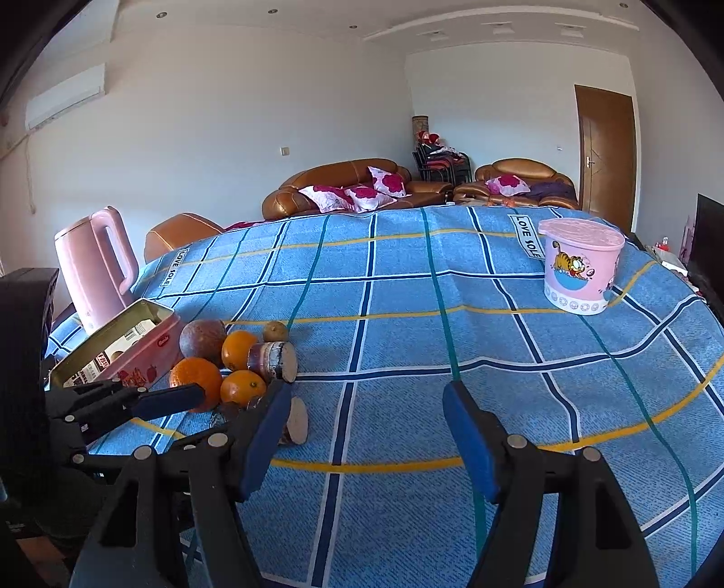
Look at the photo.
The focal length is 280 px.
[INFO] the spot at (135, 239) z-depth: 163.2 centimeters
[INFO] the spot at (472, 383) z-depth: 17.8 centimeters
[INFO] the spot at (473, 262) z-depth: 33.7 centimeters
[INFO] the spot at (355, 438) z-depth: 16.2 centimeters
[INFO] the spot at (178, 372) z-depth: 18.5 centimeters
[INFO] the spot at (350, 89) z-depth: 268.5 centimeters
